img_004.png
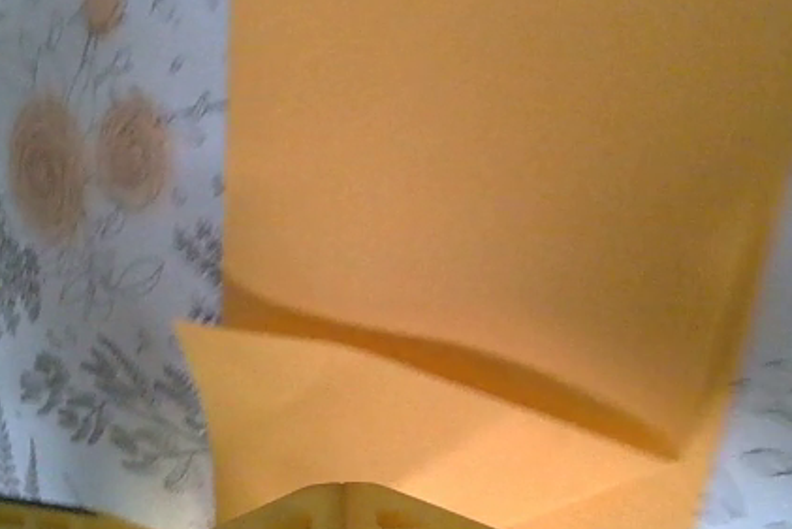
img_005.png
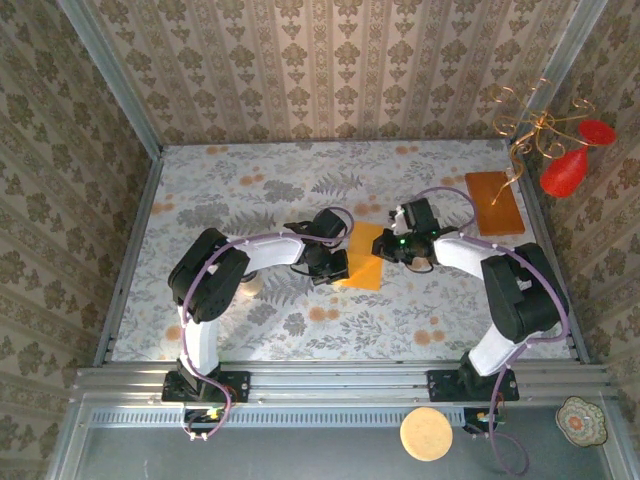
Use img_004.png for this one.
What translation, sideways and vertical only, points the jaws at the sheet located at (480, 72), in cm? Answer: 2.3 cm to the right, 4.6 cm up
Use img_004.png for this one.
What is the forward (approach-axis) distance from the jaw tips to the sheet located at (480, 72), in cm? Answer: 5.0 cm
